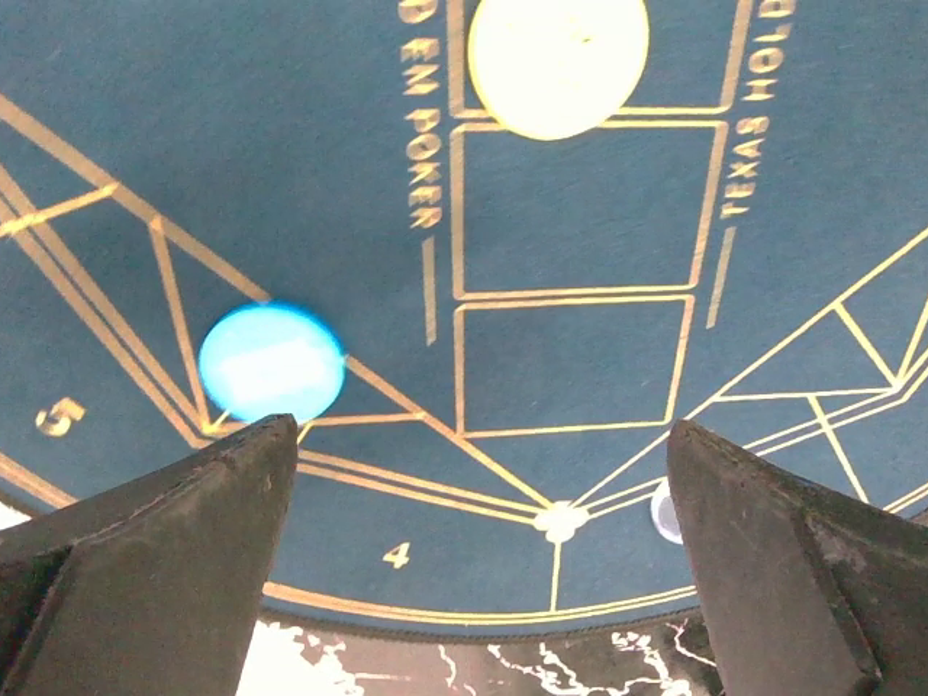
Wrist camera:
Estimate how far the blue disc at (271, 361) sits to the left or right of the gripper tips. I'd say 7.4 centimeters left.
Looking at the gripper, is the yellow disc at (557, 51) off to its left or its right? right
